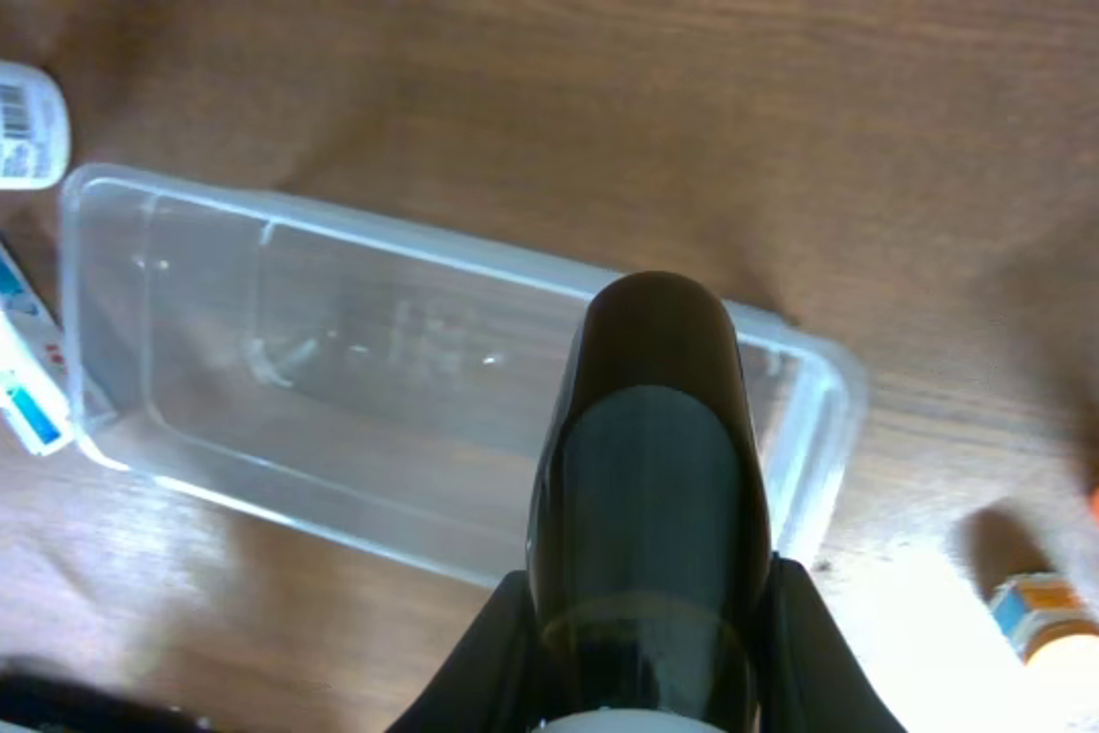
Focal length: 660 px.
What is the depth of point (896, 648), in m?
0.359
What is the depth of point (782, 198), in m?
0.309
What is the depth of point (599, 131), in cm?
31.5
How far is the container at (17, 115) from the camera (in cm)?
33.5
